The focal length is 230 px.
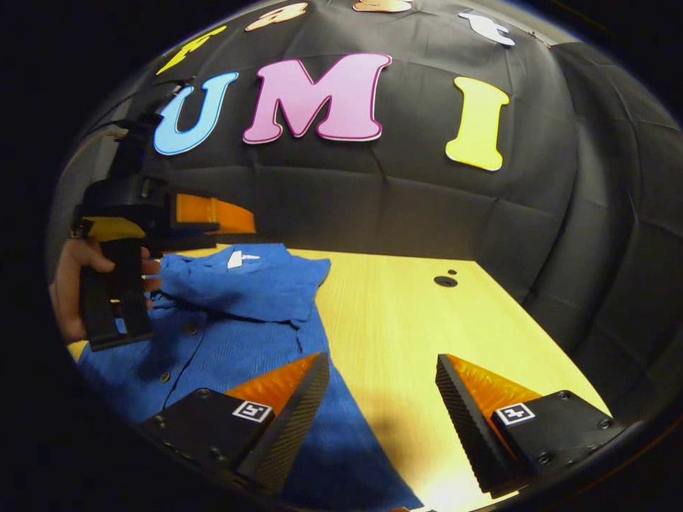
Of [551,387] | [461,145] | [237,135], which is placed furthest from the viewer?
[237,135]

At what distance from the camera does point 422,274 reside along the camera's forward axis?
0.479 meters

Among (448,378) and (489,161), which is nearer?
(448,378)

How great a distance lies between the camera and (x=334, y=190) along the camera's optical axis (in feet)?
1.691

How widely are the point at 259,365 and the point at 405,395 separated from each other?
16.2 cm

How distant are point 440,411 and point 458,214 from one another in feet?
1.633

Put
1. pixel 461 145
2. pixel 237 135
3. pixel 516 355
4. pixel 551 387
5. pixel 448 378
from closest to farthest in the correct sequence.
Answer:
pixel 448 378 → pixel 551 387 → pixel 516 355 → pixel 461 145 → pixel 237 135

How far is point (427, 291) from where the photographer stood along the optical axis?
402mm

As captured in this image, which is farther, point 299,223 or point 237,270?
point 299,223

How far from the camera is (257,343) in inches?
9.84

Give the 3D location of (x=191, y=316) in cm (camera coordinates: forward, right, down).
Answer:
(27.2, -22.7, 9.6)

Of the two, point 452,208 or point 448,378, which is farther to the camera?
point 452,208

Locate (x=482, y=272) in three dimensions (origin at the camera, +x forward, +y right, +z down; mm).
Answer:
(491, 350, 45)

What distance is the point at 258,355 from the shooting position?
0.229 meters

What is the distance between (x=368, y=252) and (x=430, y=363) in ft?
1.310

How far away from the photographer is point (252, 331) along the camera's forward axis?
0.886ft

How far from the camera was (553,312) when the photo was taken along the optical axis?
45.8 centimetres

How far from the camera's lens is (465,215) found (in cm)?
50.2

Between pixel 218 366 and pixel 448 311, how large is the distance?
1.145 ft

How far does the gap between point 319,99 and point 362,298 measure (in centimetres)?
49.2

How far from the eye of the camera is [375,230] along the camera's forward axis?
1.838 feet

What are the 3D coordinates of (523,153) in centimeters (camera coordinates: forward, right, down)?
(38.6, 45.0, -31.4)

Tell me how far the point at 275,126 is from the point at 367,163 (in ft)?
0.818
